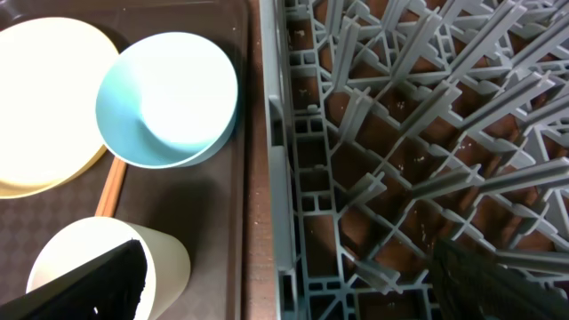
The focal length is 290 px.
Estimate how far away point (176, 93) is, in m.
0.279
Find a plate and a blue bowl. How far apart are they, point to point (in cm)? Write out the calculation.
Plate: at (44, 107), depth: about 29.1 cm
Blue bowl: at (170, 99), depth: about 27.9 cm
Difference across the image: about 13.3 cm
Depth difference = 29.1 - 27.9 = 1.2 cm
Total distance = sqrt(difference across the image^2 + depth difference^2) = sqrt(13.3^2 + 1.2^2) = 13.4 cm
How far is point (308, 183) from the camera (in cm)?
24.4
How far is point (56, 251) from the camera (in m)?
0.167
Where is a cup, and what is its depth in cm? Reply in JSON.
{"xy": [170, 259], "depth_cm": 19.9}
